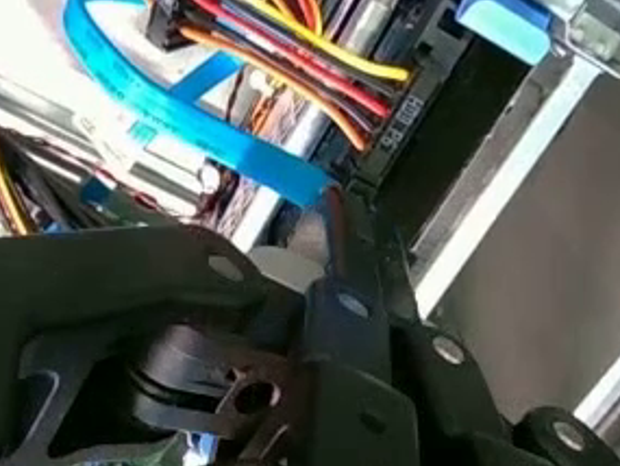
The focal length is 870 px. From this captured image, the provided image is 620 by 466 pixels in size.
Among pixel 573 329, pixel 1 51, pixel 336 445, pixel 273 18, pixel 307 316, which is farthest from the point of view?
pixel 1 51

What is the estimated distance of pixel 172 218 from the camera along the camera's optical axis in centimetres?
28.5

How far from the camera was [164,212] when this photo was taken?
11.04 inches

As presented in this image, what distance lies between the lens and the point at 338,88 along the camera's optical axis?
15.9 centimetres

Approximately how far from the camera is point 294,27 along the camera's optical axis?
0.159 metres

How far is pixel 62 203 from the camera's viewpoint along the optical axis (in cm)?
26.5

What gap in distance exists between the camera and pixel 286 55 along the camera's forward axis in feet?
0.519

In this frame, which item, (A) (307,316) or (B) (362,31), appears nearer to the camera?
(A) (307,316)

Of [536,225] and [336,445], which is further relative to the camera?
[536,225]

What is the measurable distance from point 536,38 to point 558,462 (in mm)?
75

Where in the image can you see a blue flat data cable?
[177, 92]

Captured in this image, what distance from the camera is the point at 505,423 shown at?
0.124m

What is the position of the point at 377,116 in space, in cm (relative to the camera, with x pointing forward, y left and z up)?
(16.1, -1.2, 2.1)

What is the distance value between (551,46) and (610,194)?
0.325ft

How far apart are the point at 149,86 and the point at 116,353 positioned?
0.079m

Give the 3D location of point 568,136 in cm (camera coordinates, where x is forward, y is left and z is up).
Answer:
(29.7, -8.7, 3.2)

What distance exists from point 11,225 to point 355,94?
0.485 ft

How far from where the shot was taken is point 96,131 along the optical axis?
10.46 inches
